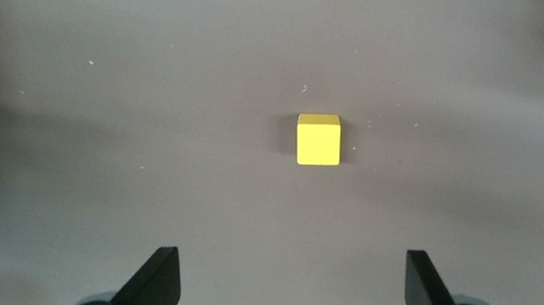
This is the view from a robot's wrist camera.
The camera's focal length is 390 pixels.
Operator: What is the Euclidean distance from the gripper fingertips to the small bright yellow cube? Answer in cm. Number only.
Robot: 28
